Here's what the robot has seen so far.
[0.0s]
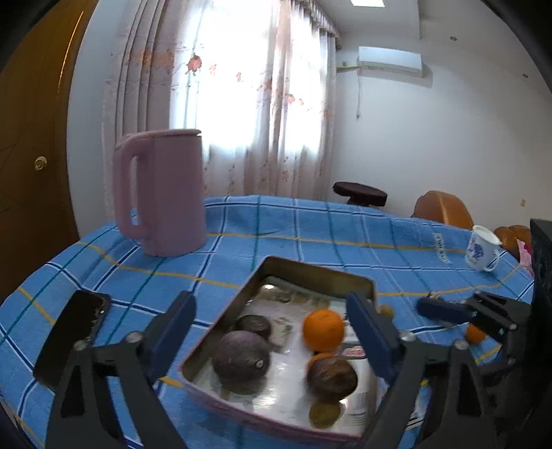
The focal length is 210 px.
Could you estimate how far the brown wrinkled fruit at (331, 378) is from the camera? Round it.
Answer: 5 inches
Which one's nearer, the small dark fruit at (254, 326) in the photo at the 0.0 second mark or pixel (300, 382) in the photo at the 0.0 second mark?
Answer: pixel (300, 382) in the photo at the 0.0 second mark
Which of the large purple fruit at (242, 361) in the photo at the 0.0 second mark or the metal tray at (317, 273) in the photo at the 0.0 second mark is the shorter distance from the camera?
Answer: the large purple fruit
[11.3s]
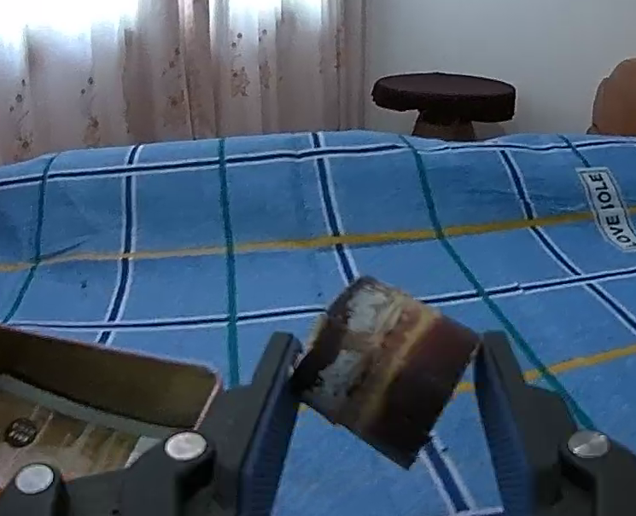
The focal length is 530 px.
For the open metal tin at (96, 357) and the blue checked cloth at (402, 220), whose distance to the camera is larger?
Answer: the blue checked cloth
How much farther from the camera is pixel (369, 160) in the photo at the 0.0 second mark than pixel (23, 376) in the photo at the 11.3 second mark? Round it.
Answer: 79 inches
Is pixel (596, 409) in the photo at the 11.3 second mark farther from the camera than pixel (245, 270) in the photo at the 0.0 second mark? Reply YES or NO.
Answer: NO
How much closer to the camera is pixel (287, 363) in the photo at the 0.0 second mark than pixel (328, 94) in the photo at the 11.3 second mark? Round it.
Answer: 80 inches
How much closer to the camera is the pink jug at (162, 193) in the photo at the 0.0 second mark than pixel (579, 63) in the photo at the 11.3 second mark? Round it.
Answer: 71 inches
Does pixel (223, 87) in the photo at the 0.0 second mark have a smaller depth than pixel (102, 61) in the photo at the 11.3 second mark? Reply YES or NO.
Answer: YES
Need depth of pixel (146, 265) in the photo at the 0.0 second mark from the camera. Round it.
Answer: 12 inches
